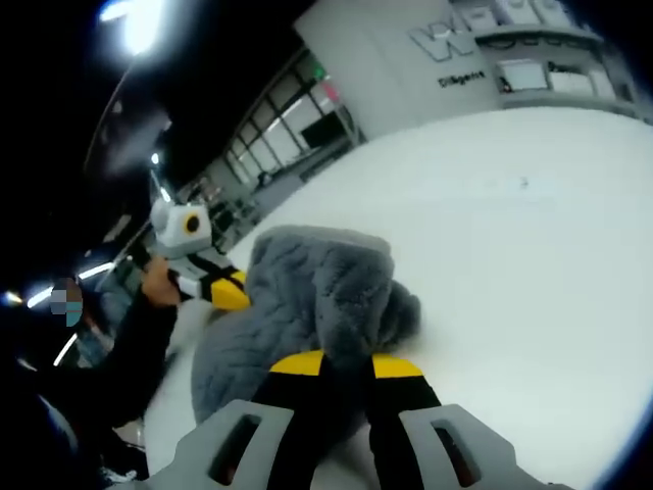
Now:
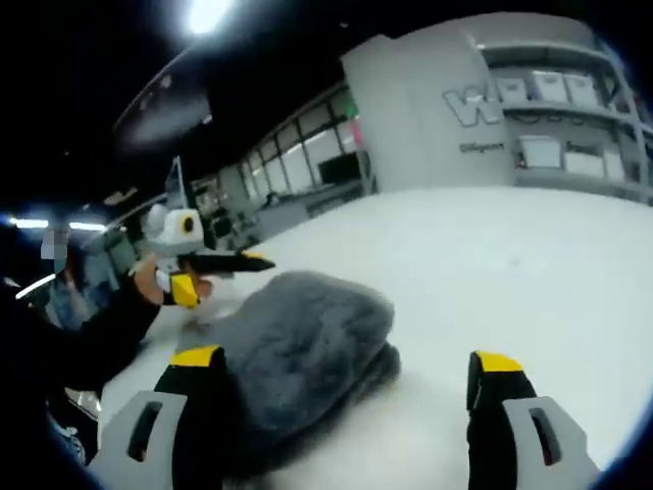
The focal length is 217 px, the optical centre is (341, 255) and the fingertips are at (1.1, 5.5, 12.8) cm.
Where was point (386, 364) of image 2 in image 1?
[400, 320]
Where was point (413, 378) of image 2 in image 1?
[438, 331]
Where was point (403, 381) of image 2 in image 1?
[428, 336]
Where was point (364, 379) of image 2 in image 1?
[379, 341]
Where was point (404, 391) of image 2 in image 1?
[428, 350]
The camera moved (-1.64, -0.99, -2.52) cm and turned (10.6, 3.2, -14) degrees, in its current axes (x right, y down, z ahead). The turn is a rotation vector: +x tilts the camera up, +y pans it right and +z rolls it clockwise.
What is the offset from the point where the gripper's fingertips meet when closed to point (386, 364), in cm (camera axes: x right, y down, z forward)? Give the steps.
Match in image 1: (400, 320)
Lens distortion: too large to triangulate
Depth by eye ≈ 16.1 cm
Right of the camera ≈ 3.7 cm
Down from the camera ≈ 9.1 cm
Offset = (right, down, depth) - fingertips = (3.7, 9.1, 16.1) - (1.1, 5.5, 12.8) = (2.6, 3.6, 3.3) cm
Between the fingers? no
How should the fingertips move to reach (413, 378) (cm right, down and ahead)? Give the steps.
Match in image 1: (438, 331)
Lens distortion: too large to triangulate
Depth by eye ≈ 14.4 cm
Right of the camera ≈ 5.7 cm
Down from the camera ≈ 9.7 cm
Offset = (right, down, depth) - fingertips = (5.7, 9.7, 14.4) - (1.1, 5.5, 12.8) = (4.6, 4.2, 1.6) cm
Between the fingers? no
